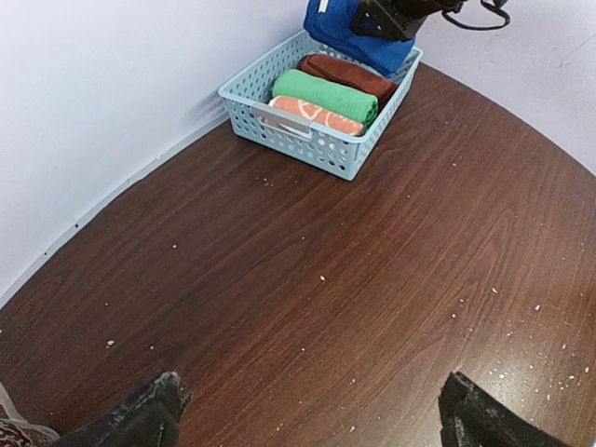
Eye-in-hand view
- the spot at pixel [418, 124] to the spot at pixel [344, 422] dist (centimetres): 43.4
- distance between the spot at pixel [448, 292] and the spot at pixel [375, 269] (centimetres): 8.8
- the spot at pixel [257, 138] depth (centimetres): 42.3
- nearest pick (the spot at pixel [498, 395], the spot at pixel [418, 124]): spot at pixel [498, 395]
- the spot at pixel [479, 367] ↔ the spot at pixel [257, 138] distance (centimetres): 40.0
